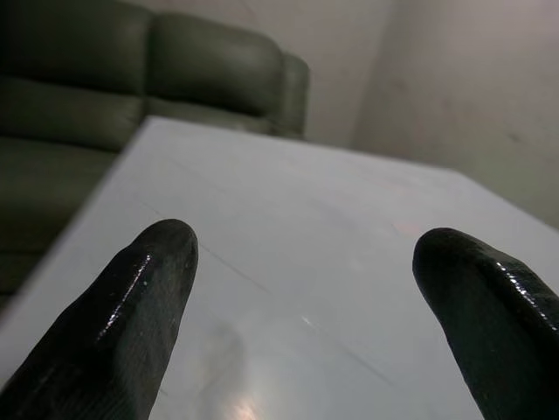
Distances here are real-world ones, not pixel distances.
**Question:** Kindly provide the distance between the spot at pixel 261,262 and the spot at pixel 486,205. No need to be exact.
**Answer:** 59 cm

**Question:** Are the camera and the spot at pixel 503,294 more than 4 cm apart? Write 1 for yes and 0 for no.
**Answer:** 1

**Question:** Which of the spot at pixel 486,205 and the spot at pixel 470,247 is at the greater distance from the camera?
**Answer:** the spot at pixel 486,205

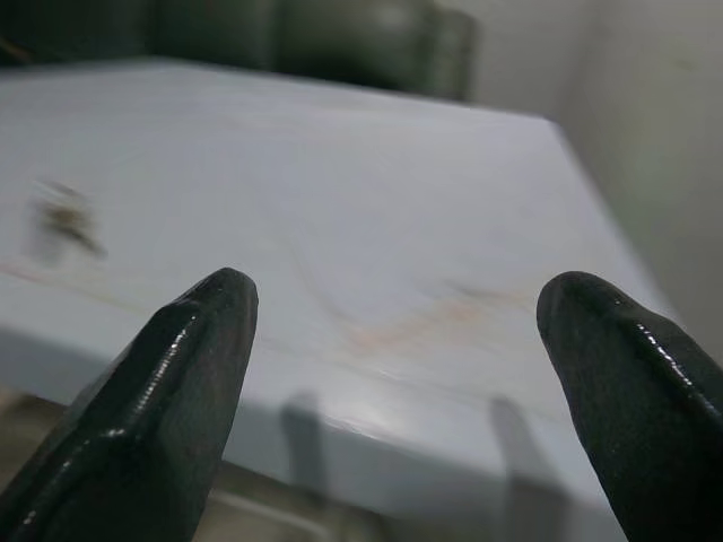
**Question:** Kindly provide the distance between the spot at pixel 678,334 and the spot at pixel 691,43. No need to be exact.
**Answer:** 96 cm

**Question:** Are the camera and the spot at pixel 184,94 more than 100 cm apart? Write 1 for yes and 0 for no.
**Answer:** 0

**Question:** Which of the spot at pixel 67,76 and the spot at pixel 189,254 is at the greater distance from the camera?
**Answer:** the spot at pixel 67,76

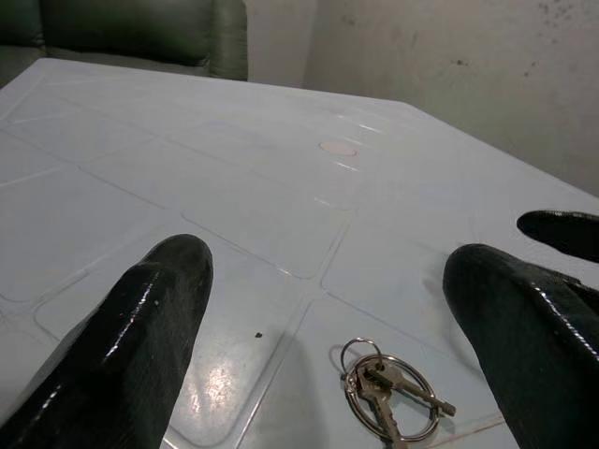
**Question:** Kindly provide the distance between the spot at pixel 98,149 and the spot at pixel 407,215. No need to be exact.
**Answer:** 29 cm

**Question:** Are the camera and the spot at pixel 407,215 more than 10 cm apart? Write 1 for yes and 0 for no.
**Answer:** 1

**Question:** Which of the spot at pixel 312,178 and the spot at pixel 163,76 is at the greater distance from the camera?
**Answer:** the spot at pixel 163,76

